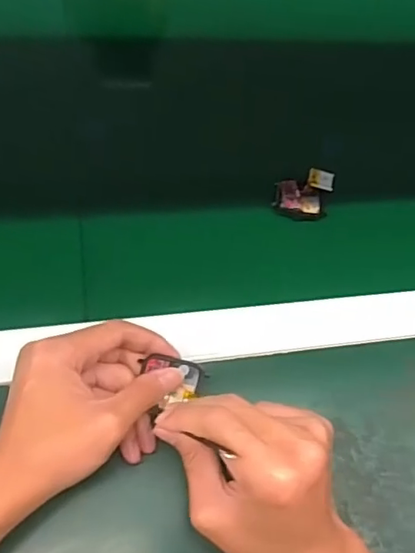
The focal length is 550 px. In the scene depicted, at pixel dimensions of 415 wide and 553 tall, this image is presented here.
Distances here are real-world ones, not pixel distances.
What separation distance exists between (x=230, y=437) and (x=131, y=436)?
0.348 feet

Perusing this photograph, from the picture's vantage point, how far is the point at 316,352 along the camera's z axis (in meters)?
0.426

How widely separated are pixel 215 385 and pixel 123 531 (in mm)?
114

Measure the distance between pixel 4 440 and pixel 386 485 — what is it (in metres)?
0.255

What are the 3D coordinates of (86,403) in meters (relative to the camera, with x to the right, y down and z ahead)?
(-0.069, 0.076, 0.329)

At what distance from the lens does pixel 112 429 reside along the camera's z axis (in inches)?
13.01

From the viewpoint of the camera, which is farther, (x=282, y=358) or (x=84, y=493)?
(x=282, y=358)

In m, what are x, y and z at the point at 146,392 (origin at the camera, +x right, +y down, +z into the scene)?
(-0.038, 0.076, 0.358)

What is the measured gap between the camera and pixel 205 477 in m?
0.316

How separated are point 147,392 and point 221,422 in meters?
0.082

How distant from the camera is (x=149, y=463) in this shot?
1.222 feet

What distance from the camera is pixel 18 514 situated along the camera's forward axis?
315 mm

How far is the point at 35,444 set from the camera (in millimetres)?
317

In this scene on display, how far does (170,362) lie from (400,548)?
0.208 metres

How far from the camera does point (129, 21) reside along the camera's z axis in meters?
1.038

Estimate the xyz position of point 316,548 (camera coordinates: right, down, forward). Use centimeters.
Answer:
(6.2, 15.6, 29.7)

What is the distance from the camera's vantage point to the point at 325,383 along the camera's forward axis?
41.3 cm

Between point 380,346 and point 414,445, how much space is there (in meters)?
0.084

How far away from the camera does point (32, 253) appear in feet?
2.427
